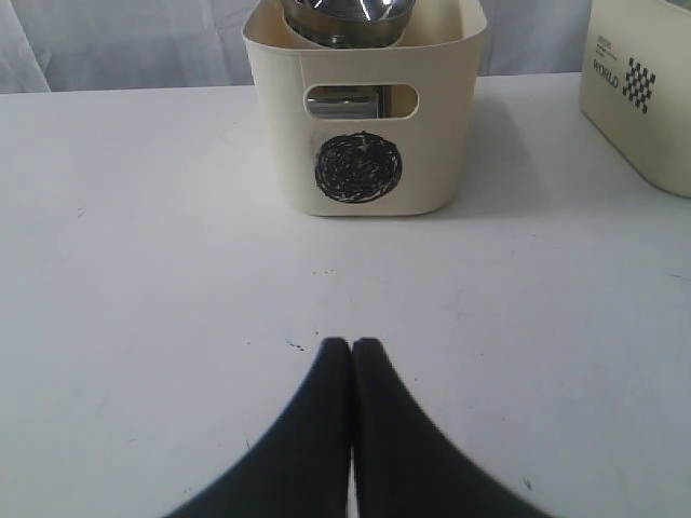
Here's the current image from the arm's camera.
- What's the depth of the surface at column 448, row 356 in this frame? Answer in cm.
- It's roughly 31.8 cm from the lens.
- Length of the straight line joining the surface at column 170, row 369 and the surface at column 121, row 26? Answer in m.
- About 0.574 m, straight-line.
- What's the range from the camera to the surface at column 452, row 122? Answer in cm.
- Somewhere near 39.1 cm.
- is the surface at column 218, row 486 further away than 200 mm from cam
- No.
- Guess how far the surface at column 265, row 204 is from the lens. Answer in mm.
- Roughly 468 mm.
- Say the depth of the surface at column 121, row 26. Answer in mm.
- Looks like 719 mm.
